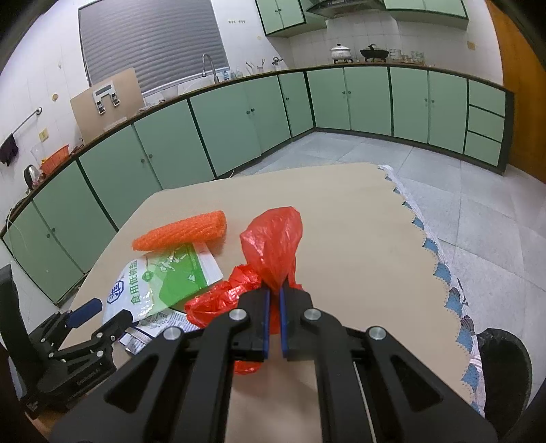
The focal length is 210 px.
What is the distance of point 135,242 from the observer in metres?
0.246

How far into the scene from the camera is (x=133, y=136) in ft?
3.419

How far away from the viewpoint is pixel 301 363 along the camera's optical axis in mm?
137

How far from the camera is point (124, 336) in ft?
0.487

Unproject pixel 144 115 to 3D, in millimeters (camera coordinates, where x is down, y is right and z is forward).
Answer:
(-703, -846, 1037)

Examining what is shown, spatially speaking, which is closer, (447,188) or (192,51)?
(447,188)

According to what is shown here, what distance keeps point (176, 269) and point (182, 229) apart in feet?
0.189

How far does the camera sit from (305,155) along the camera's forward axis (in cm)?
172.9

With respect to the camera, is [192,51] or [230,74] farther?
[230,74]

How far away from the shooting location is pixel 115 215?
1120 mm

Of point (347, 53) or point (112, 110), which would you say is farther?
point (347, 53)

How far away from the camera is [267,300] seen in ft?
0.290

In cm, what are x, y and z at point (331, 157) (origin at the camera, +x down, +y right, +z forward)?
(-53.2, 46.6, 159.7)

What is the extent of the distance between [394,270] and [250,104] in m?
1.756

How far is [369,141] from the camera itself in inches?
68.83

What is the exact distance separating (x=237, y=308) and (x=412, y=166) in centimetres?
162.9

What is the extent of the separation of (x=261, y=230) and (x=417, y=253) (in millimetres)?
174
